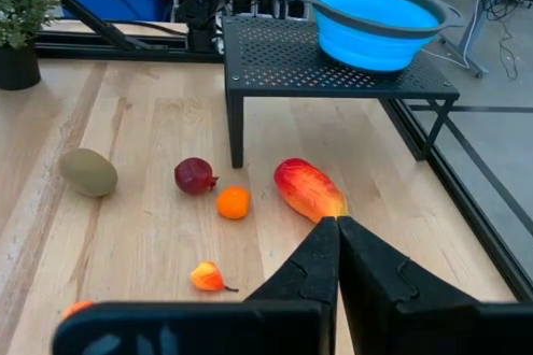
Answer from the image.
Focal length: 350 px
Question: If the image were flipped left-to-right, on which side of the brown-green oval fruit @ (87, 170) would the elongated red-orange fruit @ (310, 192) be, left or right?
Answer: left

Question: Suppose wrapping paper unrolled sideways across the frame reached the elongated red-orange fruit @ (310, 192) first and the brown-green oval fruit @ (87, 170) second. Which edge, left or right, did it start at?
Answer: right

